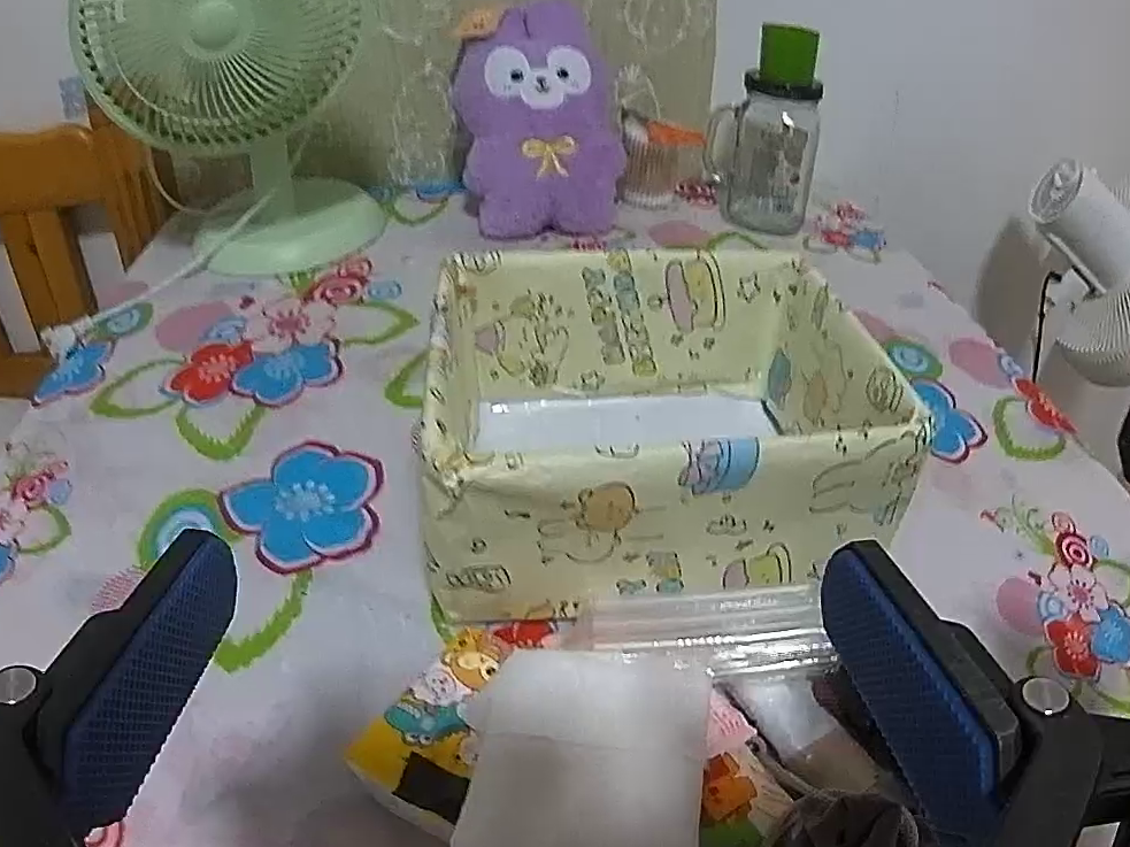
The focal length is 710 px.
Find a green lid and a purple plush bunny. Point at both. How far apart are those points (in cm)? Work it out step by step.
Green lid: at (790, 51), depth ≈ 53.5 cm
Purple plush bunny: at (533, 92), depth ≈ 56.7 cm
Difference in the image plane ≈ 22.0 cm
Depth difference = 56.7 - 53.5 = 3.2 cm
Distance = √(difference in the image plane² + depth difference²) = √(22.0² + 3.2²) = 22.2 cm
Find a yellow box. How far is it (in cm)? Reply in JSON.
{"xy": [521, 533], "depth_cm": 24.2}
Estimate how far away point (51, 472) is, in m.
0.338
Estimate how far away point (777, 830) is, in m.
0.177
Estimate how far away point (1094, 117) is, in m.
0.704
